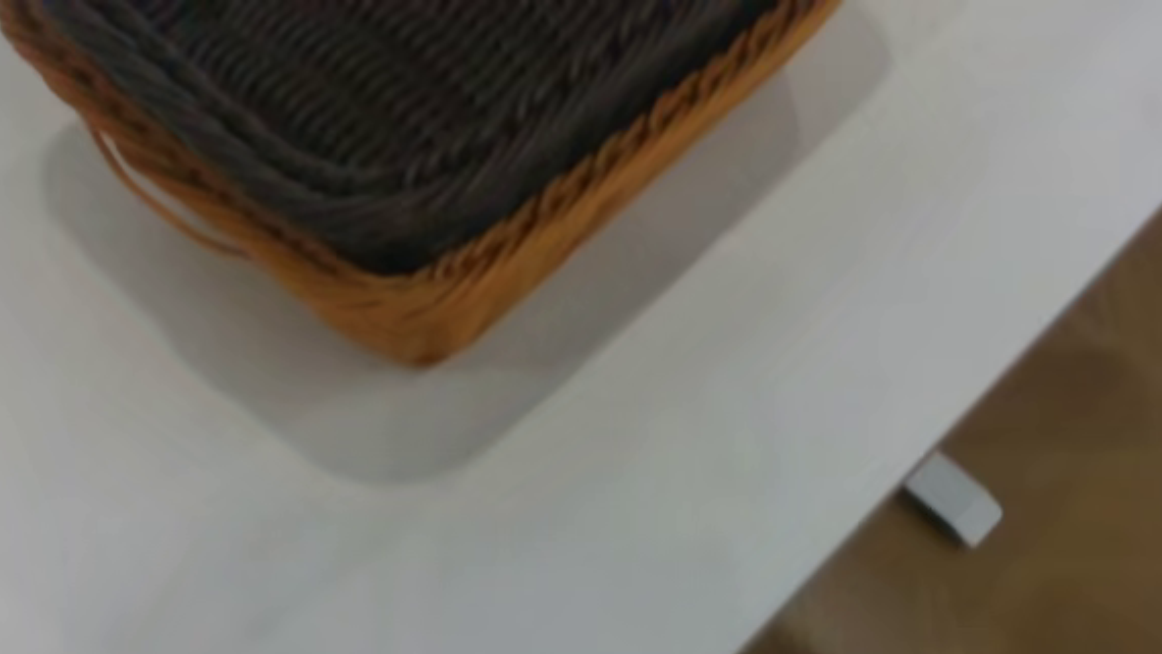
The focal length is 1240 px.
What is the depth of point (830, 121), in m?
0.561
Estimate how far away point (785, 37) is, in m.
0.441
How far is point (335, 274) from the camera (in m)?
0.378
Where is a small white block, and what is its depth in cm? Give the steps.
Position in the image: (951, 502)
Edge pixels: (935, 520), (973, 477)
Size in pixels = sqrt((973 - 935)**2 + (520 - 477)**2) = 57 px
Physical size ~ 7.2 cm
Depth = focal length * physical size / size in pixels = 1240 * 7.2 / 57 = 156.6 cm
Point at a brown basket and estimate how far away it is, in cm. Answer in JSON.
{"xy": [455, 306], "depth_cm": 38.7}
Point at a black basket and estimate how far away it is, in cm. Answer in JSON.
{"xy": [416, 102], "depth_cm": 48.7}
